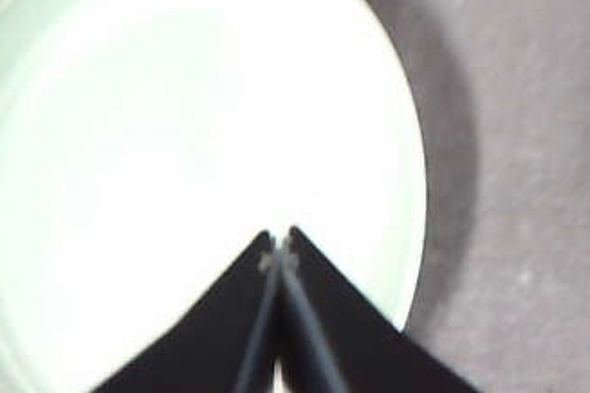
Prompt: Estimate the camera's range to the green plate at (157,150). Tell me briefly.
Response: The depth of the green plate is 29.1 cm.

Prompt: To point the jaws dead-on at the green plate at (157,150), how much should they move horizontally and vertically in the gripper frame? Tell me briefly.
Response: Shift 4.4 cm left and 5.2 cm down.

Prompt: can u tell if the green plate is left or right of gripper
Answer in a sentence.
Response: To center on the green plate, the arm must translate left.

